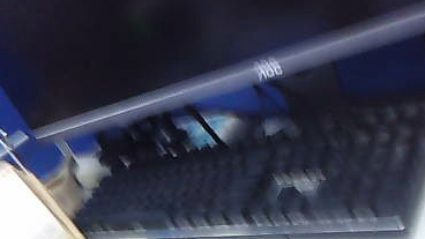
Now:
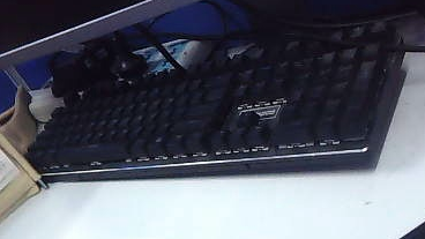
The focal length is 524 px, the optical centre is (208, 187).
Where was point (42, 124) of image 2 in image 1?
[89, 191]
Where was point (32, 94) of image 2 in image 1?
[80, 162]
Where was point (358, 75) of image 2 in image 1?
[394, 157]
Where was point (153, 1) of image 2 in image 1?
[202, 87]
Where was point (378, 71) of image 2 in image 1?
[412, 153]
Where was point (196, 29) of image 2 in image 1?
[236, 107]
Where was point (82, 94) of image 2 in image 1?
[128, 164]
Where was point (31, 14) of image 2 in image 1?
[91, 94]
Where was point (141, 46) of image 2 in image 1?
[185, 122]
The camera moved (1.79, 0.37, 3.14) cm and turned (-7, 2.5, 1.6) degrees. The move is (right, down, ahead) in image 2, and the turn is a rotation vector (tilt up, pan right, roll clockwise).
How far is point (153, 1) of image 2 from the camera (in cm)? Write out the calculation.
Same point in image 1: (202, 87)
Lens distortion: small
Without the rotation = (202, 87) rotated by (7, -2.5, -1.6) degrees = (175, 19)
Shift in x = 175 − 153 = 22 px
Pixels from centre = 175 − 208 = -33 px
Depth = (focal length × move right − pixels from centre × move ahead) / shift = (524 × 1.79 − (-33) × 3.14) / 22 = (937.96 − (-103.62)) / 22 = 1041.58 / 22 = 47.3 cm
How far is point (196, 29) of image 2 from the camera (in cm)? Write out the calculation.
Same point in image 1: (236, 107)
Lens distortion: small
Without the rotation = (236, 107) rotated by (7, -2.5, -1.6) degrees = (210, 40)
Shift in x = 210 − 196 = 14 px
Pixels from centre = 210 − 208 = 2 px
Depth = (focal length × move right − pixels from centre × move ahead) / shift = (524 × 1.79 − 2 × 3.14) / 14 = (937.96 − 6.28) / 14 = 931.68 / 14 = 66.5 cm
